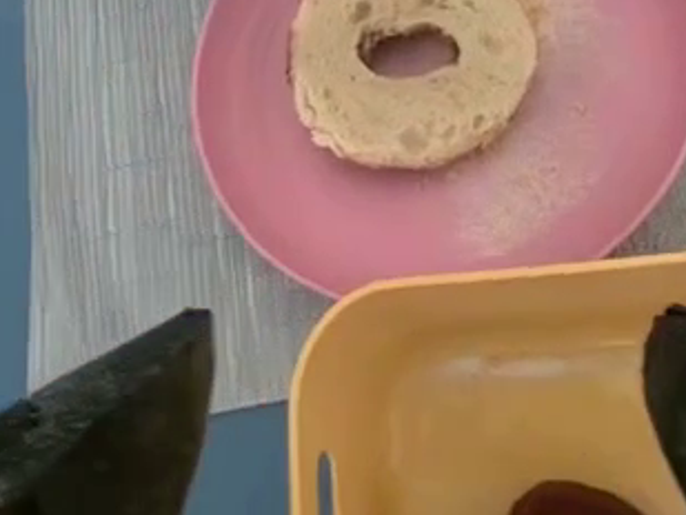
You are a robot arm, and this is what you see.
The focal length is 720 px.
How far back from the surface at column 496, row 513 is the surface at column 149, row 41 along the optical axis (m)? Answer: 0.072
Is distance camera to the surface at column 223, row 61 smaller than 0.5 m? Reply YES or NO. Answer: YES
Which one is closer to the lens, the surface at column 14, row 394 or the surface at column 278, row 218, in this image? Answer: surface at column 278, row 218
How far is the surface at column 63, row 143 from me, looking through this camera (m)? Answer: 0.340
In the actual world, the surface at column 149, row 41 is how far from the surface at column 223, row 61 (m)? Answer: 0.055
